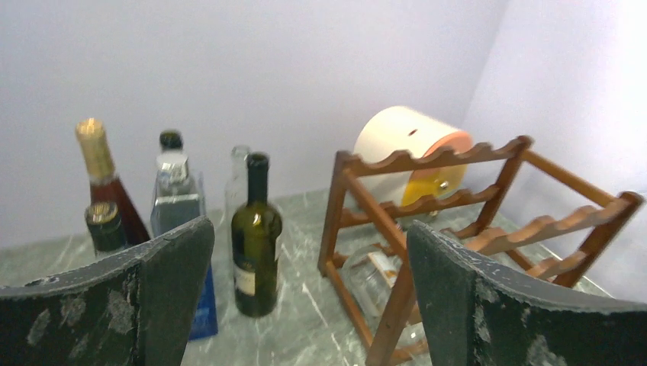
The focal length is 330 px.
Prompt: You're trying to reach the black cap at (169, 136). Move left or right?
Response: left

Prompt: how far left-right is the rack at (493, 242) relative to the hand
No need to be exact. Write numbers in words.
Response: right by twenty-one centimetres

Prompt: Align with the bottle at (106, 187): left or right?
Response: left

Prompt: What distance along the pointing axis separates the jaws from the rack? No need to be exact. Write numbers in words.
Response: twelve centimetres

